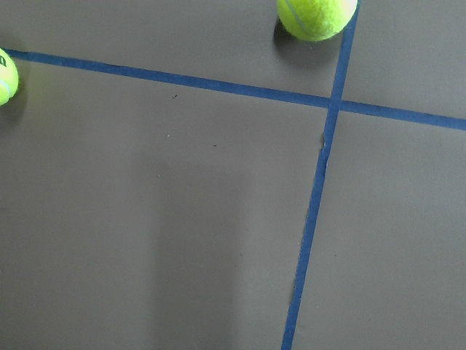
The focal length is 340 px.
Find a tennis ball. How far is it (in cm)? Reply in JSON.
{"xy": [309, 20], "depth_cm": 27.7}
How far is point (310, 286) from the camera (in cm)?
34.2
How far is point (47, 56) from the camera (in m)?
0.361
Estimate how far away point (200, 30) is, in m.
0.341
